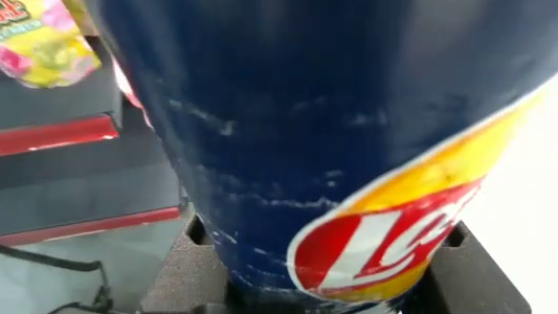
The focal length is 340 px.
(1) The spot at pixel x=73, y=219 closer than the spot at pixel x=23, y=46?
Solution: No.
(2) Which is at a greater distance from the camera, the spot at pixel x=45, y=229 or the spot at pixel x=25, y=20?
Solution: The spot at pixel x=45, y=229.
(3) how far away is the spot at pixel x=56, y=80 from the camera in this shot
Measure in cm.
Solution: 55.4 cm.
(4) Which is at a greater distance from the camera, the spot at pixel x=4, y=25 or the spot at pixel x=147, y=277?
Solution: The spot at pixel x=147, y=277.
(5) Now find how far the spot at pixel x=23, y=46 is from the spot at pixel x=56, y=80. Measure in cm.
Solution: 6.9 cm.
